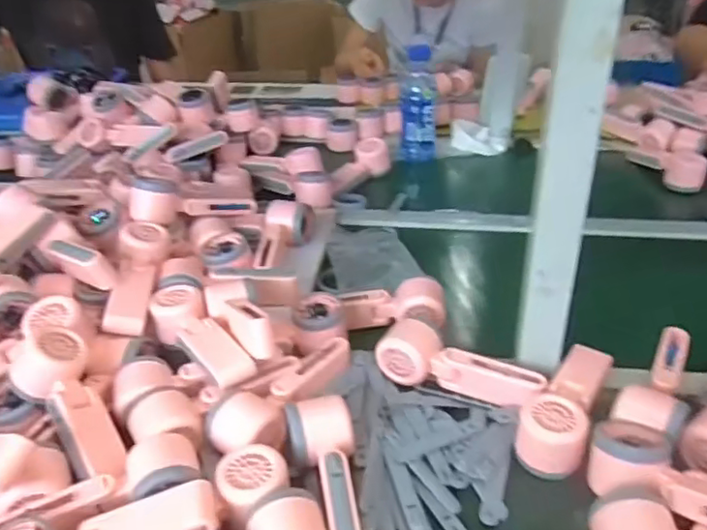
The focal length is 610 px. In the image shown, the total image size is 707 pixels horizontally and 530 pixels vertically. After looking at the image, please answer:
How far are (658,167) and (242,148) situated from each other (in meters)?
0.739

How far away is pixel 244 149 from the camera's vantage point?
113.1cm

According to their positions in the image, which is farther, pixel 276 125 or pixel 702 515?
pixel 276 125

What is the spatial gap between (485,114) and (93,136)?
73.3 cm

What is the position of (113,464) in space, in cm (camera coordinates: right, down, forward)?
(-20.5, 17.1, 52.0)

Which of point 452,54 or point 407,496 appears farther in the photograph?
point 452,54

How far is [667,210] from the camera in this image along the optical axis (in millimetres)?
1067

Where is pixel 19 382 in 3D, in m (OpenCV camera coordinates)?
(-0.303, 0.107, 0.551)

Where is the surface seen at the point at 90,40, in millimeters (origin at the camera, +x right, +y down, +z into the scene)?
(-719, -616, 1661)

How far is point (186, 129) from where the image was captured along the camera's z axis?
3.605 ft

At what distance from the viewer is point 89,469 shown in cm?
51.2

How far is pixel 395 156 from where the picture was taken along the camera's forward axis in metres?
1.148

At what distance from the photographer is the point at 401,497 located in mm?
516

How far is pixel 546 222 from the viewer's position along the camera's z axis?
0.537m

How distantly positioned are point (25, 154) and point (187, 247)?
1.551 feet

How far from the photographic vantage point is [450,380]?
610 millimetres

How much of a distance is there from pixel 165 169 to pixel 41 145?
12.22 inches

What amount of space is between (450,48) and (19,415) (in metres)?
1.412

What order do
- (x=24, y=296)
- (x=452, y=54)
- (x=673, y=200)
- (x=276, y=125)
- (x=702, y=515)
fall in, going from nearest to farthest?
(x=702, y=515), (x=24, y=296), (x=673, y=200), (x=276, y=125), (x=452, y=54)

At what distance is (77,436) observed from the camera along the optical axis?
527 mm

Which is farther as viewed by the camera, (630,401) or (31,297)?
(31,297)

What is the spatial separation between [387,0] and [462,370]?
1.287 meters

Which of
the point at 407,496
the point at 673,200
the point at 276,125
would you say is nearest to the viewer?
the point at 407,496
